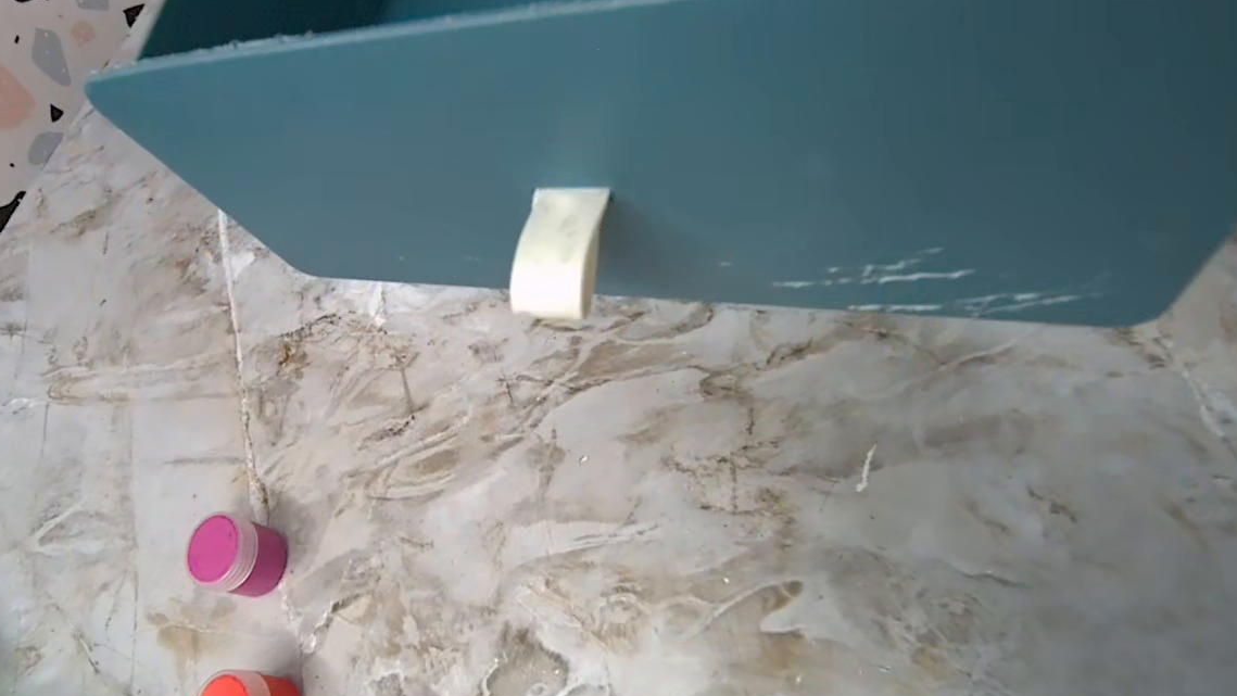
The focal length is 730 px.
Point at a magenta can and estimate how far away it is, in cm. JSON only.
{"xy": [237, 552], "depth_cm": 33.2}
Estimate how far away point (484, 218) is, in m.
0.141
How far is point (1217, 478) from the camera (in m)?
0.232
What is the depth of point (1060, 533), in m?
0.243
